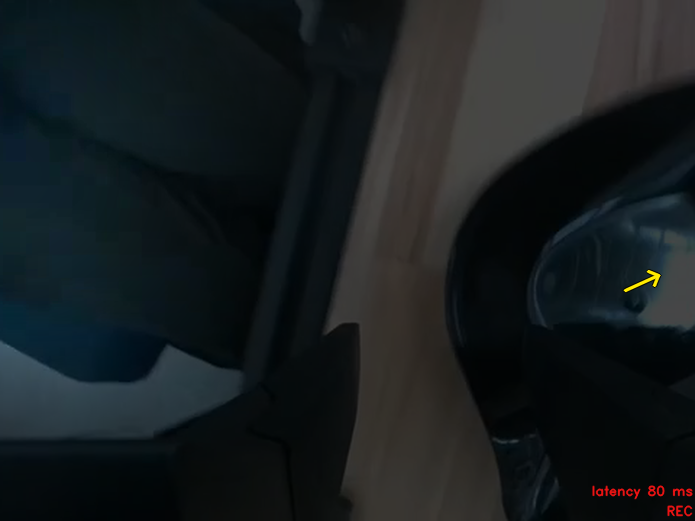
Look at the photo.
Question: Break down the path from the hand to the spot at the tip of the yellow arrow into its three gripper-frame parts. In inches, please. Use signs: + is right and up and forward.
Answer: [+1.9, +0.6, +0.1]

